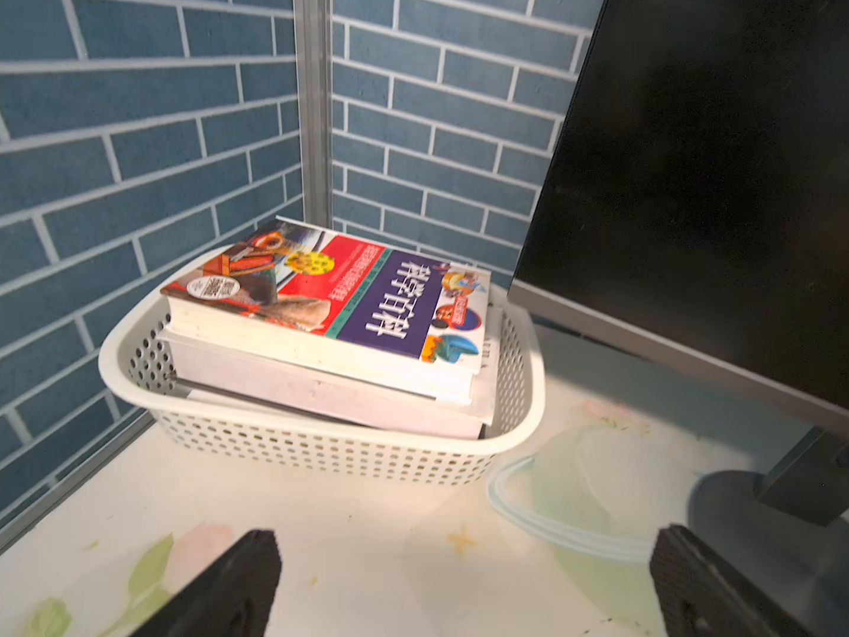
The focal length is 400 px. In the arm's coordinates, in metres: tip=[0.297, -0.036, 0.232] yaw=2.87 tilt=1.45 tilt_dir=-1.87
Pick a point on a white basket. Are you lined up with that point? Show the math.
White basket: at (271, 437)
Going straight down, the gripper lands: below the picture
Offset right in the picture ≈ -0.113 m
Offset up in the picture ≈ 0.153 m
Picture right, in the arm's axes = (cos(yaw), sin(yaw)) = (cos(2.87), sin(2.87)) = (-0.963, 0.268)
Picture up, in the arm's axes = (-sin(yaw), cos(yaw)) = (-0.268, -0.963)
Move = offset right × picture right + offset up × picture up = -0.113 × (-0.963, 0.268) + 0.153 × (-0.268, -0.963) = (0.068, -0.178) m
New position = tip + move = (0.297, -0.036) + (0.068, -0.178) = (0.365, -0.214) m
Length of the move = √(0.068² + (-0.178)²) = 0.191 m
Lined up (within 0.02 m)? 0.191 ≥ 0.02, so no
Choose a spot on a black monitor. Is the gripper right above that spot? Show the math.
Black monitor: at (787, 229)
Going straight down, the gripper lands: below the picture
Offset right in the picture ≈ 0.154 m
Offset up in the picture ≈ 0.134 m
Picture right, in the arm's axes = (cos(yaw), sin(yaw)) = (cos(2.87), sin(2.87)) = (-0.963, 0.268)
Picture up, in the arm's axes = (-sin(yaw), cos(yaw)) = (-0.268, -0.963)
Move = offset right × picture right + offset up × picture up = 0.154 × (-0.963, 0.268) + 0.134 × (-0.268, -0.963) = (-0.184, -0.088) m
New position = tip + move = (0.297, -0.036) + (-0.184, -0.088) = (0.113, -0.124) m
Length of the move = √((-0.184)² + (-0.088)²) = 0.204 m
Lined up (within 0.02 m)? 0.204 ≥ 0.02, so no
